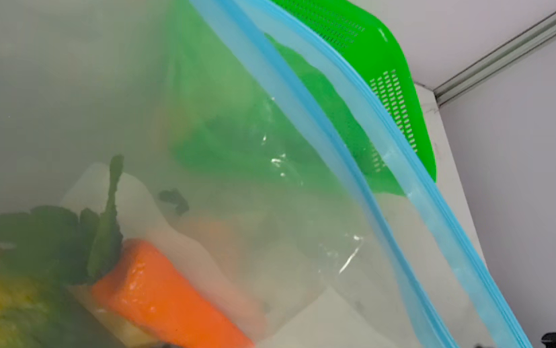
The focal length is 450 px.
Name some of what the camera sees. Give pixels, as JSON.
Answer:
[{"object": "orange carrot", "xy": [169, 301]}]

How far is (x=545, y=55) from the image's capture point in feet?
2.574

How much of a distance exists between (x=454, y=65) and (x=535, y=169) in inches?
9.52

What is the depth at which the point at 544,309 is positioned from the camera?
30.15 inches

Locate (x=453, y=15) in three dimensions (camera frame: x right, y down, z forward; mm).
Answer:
(301, -255, 726)

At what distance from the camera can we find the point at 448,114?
0.939 meters

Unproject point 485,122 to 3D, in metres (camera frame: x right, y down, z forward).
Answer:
(0.420, -0.099, 0.871)

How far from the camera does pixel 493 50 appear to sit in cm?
83.8

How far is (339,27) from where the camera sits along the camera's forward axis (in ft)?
2.064

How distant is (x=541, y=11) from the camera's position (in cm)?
74.5

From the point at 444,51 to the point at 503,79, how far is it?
0.139 metres

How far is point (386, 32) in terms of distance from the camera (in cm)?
65.1

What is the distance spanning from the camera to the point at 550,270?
761 mm
